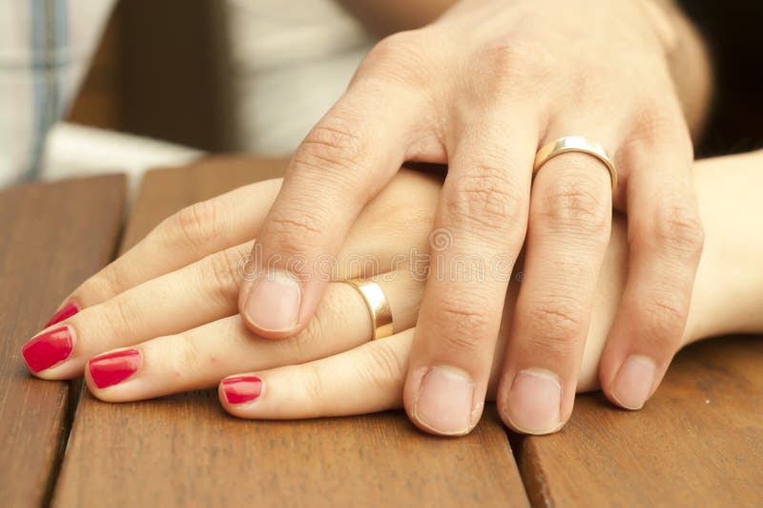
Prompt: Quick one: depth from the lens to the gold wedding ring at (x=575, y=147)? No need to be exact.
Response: About 0.34 m

